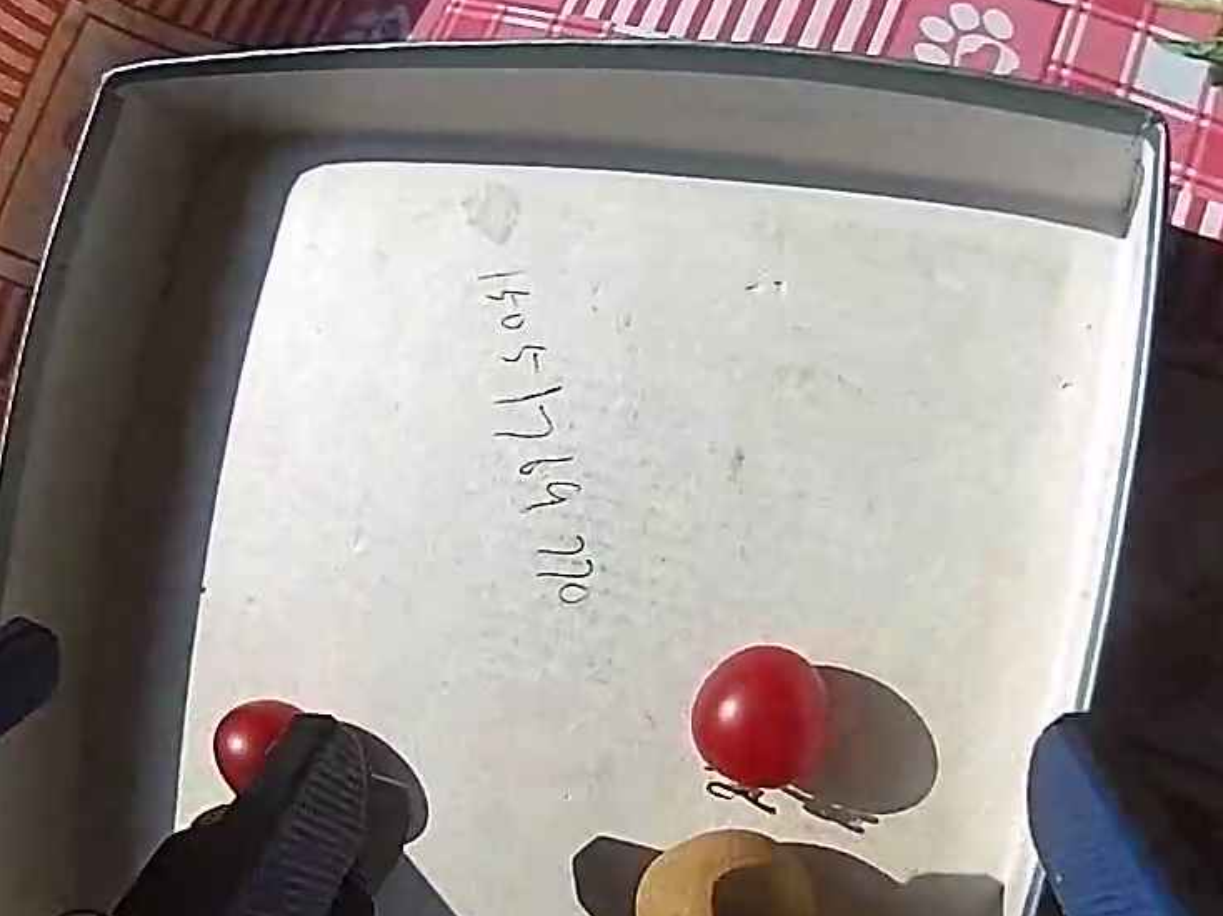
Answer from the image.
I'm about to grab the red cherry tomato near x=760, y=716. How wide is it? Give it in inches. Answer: approx. 0.8 inches
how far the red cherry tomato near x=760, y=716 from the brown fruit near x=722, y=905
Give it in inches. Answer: approx. 1.2 inches
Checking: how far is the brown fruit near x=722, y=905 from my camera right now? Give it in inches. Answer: approx. 5.7 inches
